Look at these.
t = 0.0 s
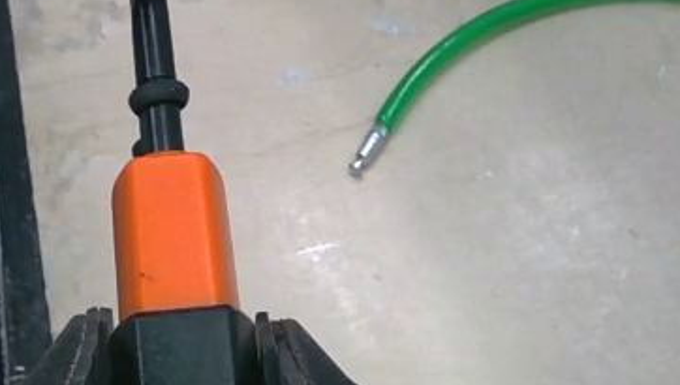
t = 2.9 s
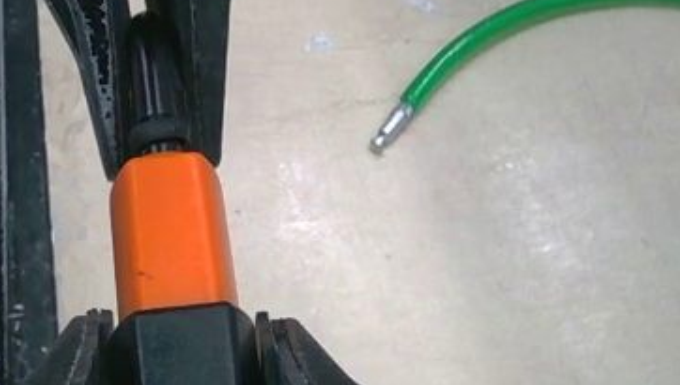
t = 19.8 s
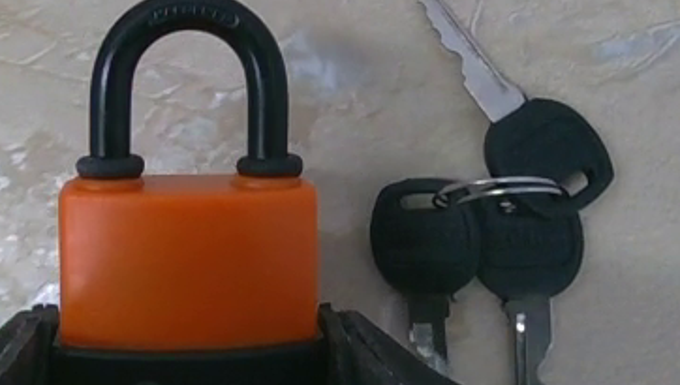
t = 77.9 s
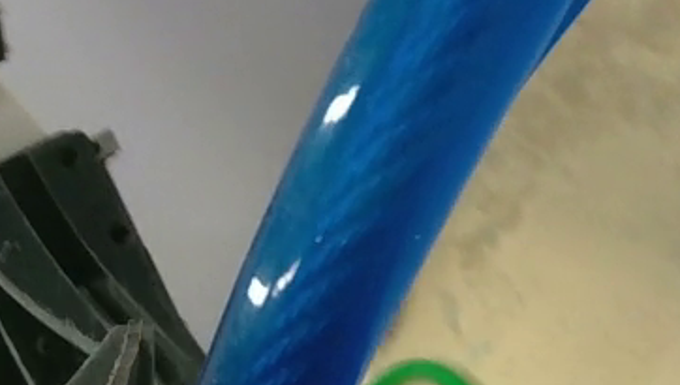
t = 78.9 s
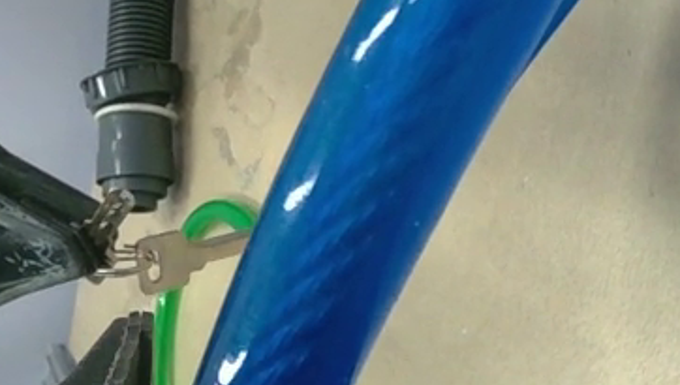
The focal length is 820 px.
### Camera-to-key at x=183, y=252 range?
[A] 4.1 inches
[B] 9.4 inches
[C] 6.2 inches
[B] 9.4 inches

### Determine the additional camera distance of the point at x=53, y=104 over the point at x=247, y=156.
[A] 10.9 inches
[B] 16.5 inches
[A] 10.9 inches

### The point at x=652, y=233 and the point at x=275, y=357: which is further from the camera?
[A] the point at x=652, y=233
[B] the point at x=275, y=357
[A] the point at x=652, y=233

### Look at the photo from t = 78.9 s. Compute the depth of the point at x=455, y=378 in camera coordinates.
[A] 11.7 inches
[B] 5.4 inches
[A] 11.7 inches

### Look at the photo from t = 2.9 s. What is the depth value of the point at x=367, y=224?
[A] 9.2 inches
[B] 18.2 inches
[B] 18.2 inches

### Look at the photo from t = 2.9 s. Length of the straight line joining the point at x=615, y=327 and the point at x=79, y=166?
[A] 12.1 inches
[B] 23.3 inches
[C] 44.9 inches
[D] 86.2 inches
[A] 12.1 inches

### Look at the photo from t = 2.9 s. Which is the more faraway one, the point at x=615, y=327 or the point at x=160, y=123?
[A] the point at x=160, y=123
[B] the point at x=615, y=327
[B] the point at x=615, y=327

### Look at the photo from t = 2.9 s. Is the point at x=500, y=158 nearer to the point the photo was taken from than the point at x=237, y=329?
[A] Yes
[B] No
[B] No

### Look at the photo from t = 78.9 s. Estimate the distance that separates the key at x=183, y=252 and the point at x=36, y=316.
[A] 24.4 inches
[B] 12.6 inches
[A] 24.4 inches

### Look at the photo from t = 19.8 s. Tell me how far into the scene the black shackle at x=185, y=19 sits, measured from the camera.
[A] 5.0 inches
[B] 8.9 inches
[A] 5.0 inches

